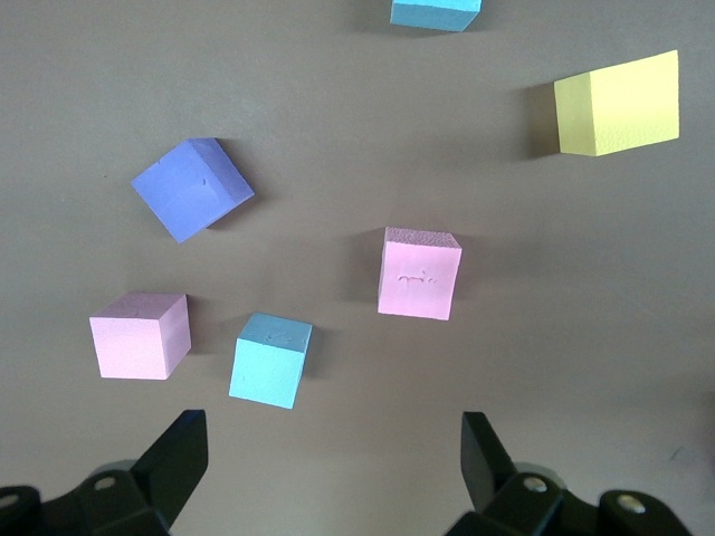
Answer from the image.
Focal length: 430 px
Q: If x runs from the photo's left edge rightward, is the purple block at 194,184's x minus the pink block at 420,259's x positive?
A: no
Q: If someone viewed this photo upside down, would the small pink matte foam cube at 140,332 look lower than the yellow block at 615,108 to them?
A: no
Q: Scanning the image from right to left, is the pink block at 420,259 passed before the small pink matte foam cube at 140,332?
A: yes
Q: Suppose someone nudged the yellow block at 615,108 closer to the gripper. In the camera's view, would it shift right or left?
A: left
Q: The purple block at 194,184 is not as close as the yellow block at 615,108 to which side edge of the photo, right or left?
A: right
